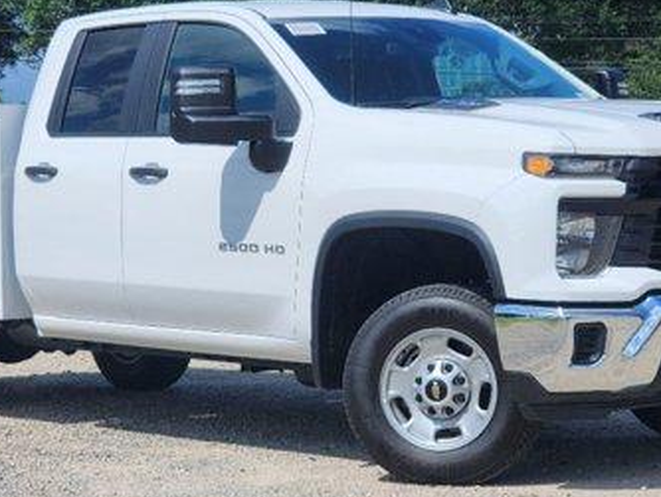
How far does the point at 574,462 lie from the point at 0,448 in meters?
2.92

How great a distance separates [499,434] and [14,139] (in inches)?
138

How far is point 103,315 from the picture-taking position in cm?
951

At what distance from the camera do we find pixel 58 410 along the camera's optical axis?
11.2 meters

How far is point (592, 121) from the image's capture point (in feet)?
25.6

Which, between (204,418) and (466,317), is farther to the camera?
(204,418)

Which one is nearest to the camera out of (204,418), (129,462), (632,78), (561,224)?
(561,224)

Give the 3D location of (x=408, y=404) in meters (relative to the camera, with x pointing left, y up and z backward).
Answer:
(-0.34, -0.67, -8.10)

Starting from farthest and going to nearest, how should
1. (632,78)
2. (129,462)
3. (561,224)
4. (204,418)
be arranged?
(632,78) → (204,418) → (129,462) → (561,224)

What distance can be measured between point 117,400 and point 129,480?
3.14 m

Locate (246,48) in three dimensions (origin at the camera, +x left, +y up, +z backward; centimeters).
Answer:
(41, 96, -904)

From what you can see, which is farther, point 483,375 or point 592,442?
point 592,442

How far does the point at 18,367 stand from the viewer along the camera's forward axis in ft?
45.6

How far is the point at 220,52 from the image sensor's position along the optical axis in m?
9.16

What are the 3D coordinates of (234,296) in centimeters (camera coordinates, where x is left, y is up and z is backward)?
(45, -22, -879)

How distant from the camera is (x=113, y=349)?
9824 millimetres

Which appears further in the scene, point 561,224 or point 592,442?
point 592,442

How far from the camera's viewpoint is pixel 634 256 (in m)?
7.66

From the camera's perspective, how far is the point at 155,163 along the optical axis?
9126 millimetres

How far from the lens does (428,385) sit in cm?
808

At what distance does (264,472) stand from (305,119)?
5.34ft

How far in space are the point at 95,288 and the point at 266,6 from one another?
1.65 m

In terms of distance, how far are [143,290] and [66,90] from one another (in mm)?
1284
